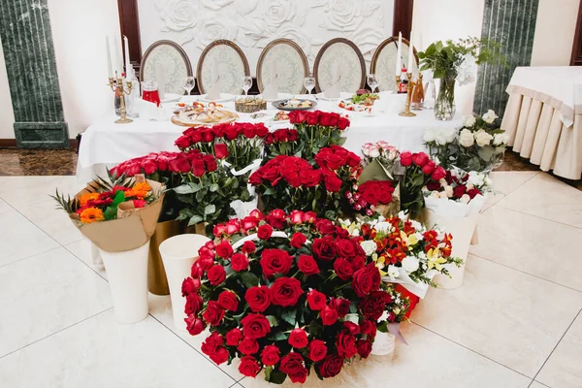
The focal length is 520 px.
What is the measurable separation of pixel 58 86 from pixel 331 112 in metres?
2.98

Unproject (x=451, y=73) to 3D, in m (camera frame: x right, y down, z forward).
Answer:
(0.76, -0.57, 2.44)

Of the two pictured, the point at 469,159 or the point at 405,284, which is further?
the point at 469,159

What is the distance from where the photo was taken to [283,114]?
2531 millimetres

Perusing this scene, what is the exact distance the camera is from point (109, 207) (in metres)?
1.82

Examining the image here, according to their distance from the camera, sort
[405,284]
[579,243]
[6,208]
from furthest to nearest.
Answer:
[6,208] → [579,243] → [405,284]

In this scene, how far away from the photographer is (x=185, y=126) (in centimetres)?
242

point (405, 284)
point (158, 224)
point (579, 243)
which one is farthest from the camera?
point (579, 243)

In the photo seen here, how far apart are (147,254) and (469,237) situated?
1330 mm

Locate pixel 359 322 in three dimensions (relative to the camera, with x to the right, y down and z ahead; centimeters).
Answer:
(21, 39, 156)

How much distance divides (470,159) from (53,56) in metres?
3.59

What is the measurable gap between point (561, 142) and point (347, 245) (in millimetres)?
2726

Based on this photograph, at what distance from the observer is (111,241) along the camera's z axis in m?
1.82

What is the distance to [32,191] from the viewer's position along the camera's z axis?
140 inches

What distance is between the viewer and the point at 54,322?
206cm

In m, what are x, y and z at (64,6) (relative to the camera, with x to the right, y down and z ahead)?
(-1.88, -1.56, 4.29)

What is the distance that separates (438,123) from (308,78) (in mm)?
807

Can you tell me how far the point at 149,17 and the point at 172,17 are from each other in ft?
0.62

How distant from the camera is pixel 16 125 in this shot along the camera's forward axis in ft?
14.8

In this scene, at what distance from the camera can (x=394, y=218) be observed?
1897 mm

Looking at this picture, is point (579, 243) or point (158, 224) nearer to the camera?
point (158, 224)

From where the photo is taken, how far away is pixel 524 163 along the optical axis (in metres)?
4.16
